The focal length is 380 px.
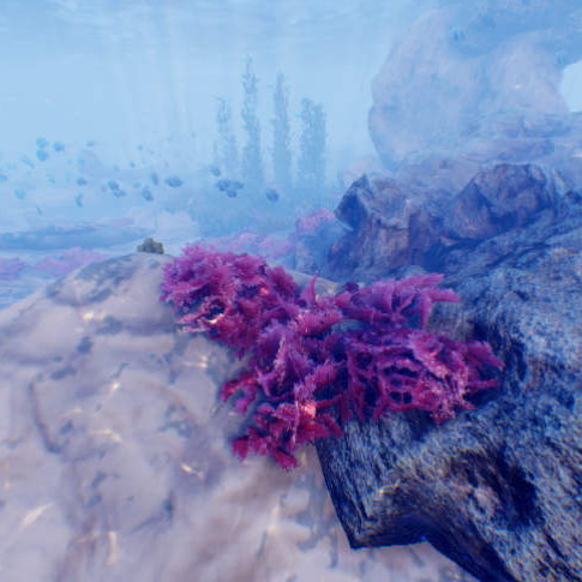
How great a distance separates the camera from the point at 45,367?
13.3 feet

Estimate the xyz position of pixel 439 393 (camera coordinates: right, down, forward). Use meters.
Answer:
(1.40, 0.94, 3.53)

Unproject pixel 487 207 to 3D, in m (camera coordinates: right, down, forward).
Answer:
(3.96, -1.69, 7.26)

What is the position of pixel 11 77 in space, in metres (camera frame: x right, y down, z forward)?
(-42.51, -33.01, 60.85)

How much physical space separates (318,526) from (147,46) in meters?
45.4

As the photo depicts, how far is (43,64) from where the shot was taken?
160 feet

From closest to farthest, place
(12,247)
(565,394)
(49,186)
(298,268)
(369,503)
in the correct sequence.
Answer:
(565,394) < (369,503) < (298,268) < (12,247) < (49,186)

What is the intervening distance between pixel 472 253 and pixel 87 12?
33.0 m

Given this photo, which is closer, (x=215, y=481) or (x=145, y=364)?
(x=215, y=481)

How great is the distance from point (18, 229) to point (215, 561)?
28181mm

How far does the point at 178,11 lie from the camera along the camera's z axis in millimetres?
26426

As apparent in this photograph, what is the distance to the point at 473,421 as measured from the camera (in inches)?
137

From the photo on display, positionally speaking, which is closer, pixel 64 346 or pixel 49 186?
pixel 64 346

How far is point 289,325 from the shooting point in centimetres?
436

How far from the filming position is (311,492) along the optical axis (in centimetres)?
395

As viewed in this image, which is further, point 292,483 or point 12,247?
point 12,247

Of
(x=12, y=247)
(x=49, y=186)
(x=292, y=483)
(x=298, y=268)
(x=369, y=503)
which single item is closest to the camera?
(x=369, y=503)

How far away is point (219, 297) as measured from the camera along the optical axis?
14.2 feet

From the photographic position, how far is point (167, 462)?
3.88 metres

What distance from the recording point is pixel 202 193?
24.6 m

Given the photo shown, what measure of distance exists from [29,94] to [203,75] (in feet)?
91.8

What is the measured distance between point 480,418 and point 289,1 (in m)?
28.8

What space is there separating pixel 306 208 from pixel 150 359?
1481 centimetres
